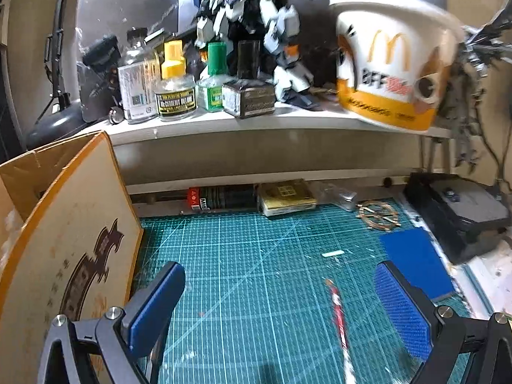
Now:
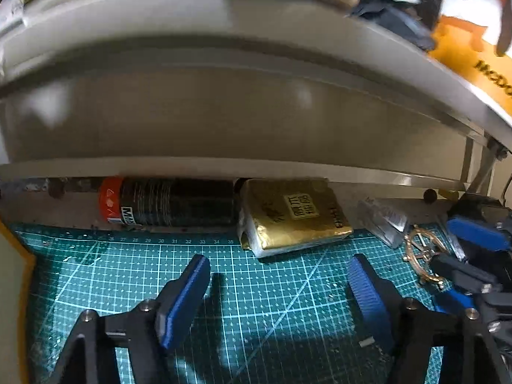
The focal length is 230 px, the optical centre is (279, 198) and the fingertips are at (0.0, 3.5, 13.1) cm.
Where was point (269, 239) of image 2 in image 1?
[269, 205]
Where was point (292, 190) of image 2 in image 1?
[283, 185]
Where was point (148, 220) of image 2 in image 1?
[213, 205]
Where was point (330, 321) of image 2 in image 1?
[305, 244]
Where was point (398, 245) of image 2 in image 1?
[352, 210]
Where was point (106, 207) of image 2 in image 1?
[191, 200]
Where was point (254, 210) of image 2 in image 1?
[263, 194]
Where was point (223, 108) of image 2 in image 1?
[244, 150]
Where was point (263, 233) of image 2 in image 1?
[267, 203]
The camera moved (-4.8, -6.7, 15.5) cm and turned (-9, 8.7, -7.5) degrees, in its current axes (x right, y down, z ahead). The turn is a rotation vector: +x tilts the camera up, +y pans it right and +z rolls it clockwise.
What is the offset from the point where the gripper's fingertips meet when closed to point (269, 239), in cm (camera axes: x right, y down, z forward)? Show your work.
Same point in image 1: (269, 205)
Lens distortion: small
Without the rotation = (269, 205) rotated by (9, -8.7, 7.5) degrees = (235, 165)
Parallax in y = 165 - 239 = -74 px
Pixels from centre = 165 - 198 = -33 px
Depth = (focal length · move down - pixels from centre · move ahead) / parallax = (230 · (-6.7) - (-33) · 15.5) / (-74) = (-1541 - (-511.5)) / (-74) = -1029.5 / (-74) = 13.9 cm
Right of the camera = (x - centre x) · depth / focal length = (269 - 279) · 13.9 / 230 = -0.6 cm
Down from the camera = (y - centre y) · depth / focal length = (239 - 198) · 13.9 / 230 = 2.5 cm
From the fingertips = (right, down, depth) - fingertips = (-0.6, 2.5, 13.9) - (0.0, 3.5, 13.1) = (-0.6, -1.0, 0.8) cm
Between the fingers? maybe
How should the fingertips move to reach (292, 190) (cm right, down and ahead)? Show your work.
Same point in image 1: (283, 185)
Lens distortion: small
Without the rotation = (283, 185) rotated by (9, -8.7, 7.5) degrees = (252, 146)
Parallax in y = 146 - 190 = -44 px
Pixels from centre = 146 - 198 = -52 px
Depth = (focal length · move down - pixels from centre · move ahead) / parallax = (230 · (-6.7) - (-52) · 15.5) / (-44) = (-1541 - (-806)) / (-44) = -735 / (-44) = 16.7 cm
Right of the camera = (x - centre x) · depth / focal length = (292 - 279) · 16.7 / 230 = 0.9 cm
Down from the camera = (y - centre y) · depth / focal length = (190 - 198) · 16.7 / 230 = -0.6 cm
From the fingertips = (right, down, depth) - fingertips = (0.9, -0.6, 16.7) - (0.0, 3.5, 13.1) = (0.9, -4.1, 3.6) cm
Between the fingers? no
